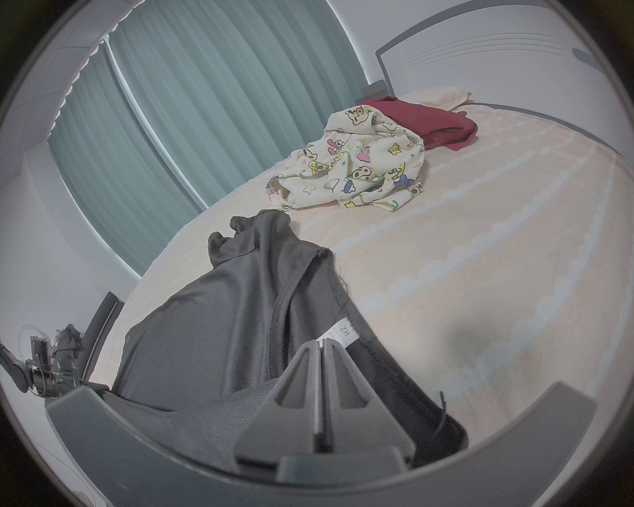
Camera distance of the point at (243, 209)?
526mm
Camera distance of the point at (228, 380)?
114mm
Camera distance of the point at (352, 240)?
189mm
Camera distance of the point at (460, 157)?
218mm
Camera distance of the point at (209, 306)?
214mm
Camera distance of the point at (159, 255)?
936mm
